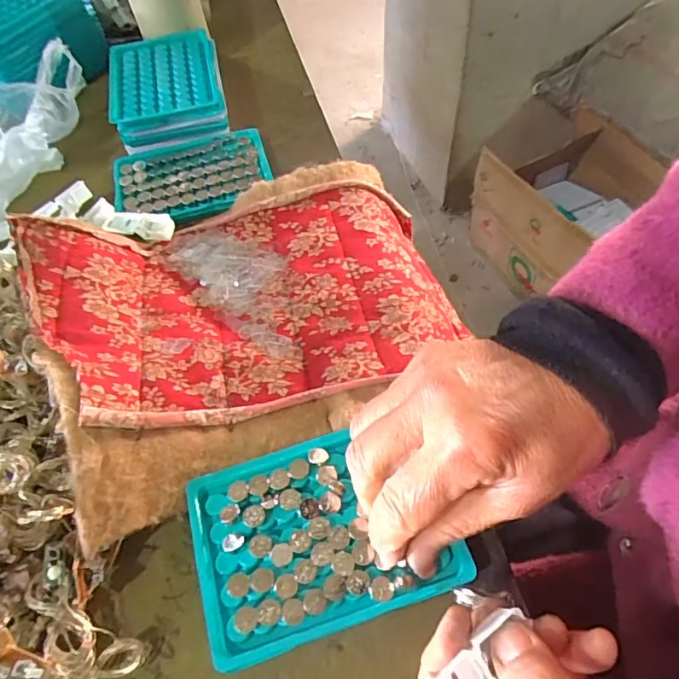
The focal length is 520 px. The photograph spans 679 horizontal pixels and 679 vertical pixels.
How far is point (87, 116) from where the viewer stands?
521 millimetres

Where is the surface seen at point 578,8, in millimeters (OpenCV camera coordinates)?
(495, -685, 1076)

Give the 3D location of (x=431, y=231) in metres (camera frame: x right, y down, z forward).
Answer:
(0.242, -0.284, 1.372)

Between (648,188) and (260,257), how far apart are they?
1.030 m

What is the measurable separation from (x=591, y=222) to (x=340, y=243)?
0.992 meters

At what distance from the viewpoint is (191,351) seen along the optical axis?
0.337 meters

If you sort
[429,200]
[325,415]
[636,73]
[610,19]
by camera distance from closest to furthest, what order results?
1. [325,415]
2. [636,73]
3. [610,19]
4. [429,200]

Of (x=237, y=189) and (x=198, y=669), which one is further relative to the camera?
(x=237, y=189)

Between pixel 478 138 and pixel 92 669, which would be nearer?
pixel 92 669

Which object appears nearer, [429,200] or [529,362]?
[529,362]

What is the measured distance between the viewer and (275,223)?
1.344 feet

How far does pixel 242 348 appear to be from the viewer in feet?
1.142

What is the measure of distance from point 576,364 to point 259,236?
0.864 ft

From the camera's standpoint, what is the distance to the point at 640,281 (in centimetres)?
23.8

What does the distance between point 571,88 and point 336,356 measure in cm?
110.7

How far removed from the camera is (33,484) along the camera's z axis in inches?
11.14

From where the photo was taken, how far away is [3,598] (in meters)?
0.262

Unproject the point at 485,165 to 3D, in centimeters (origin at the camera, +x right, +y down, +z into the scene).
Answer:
(32.1, -38.1, 114.3)

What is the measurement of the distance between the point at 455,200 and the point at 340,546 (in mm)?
1286

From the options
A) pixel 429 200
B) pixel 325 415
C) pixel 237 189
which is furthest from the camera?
pixel 429 200

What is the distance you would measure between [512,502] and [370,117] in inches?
67.53

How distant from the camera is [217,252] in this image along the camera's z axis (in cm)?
39.8

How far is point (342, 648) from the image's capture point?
258 millimetres
